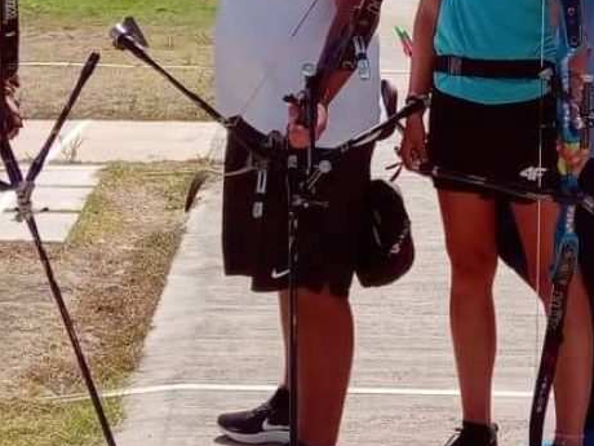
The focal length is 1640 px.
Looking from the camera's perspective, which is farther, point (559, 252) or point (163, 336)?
point (163, 336)

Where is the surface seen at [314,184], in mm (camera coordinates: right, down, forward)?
(39, -87, 3659)

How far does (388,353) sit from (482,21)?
75.0 inches

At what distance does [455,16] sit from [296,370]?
0.92m

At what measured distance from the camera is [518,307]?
6048 millimetres

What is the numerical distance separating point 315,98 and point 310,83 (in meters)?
0.04

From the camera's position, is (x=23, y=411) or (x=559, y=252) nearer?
(x=559, y=252)

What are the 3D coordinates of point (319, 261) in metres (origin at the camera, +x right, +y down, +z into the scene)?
(0.05, 0.09, 3.87)

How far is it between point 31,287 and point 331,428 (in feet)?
8.36

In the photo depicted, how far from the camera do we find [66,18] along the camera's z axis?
1719cm

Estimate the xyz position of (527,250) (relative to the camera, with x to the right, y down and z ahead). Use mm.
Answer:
(573, 67, 4078)

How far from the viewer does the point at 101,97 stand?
1149 centimetres

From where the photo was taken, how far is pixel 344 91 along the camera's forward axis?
380cm

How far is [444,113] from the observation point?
3958 mm

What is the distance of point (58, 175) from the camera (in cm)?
853

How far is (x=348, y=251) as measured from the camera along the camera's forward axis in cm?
391

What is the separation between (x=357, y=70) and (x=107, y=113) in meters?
7.10

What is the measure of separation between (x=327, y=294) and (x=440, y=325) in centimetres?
196

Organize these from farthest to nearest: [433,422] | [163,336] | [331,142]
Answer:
[163,336], [433,422], [331,142]

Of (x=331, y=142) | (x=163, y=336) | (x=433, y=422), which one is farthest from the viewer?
(x=163, y=336)

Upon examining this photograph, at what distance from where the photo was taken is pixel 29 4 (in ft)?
61.8

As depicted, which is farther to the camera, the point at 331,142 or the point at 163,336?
the point at 163,336

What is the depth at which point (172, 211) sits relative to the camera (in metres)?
7.77
